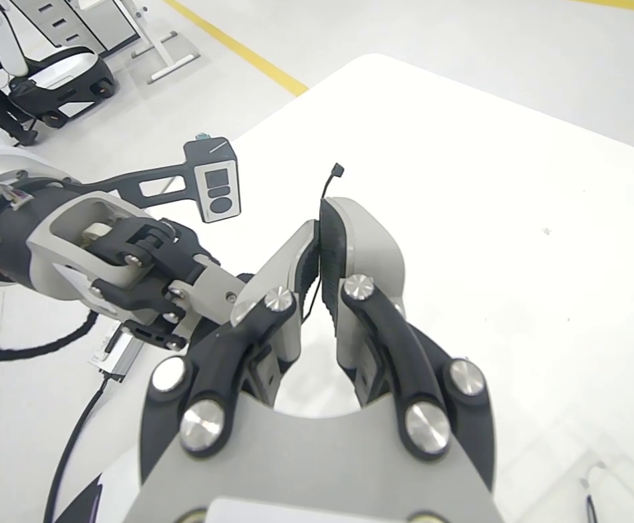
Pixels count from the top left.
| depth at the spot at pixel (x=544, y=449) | 28.9 cm |
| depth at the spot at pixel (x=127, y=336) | 122.2 cm |
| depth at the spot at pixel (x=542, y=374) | 30.9 cm |
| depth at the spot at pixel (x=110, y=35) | 277.4 cm |
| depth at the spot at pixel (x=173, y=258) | 14.7 cm |
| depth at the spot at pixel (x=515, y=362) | 31.8 cm |
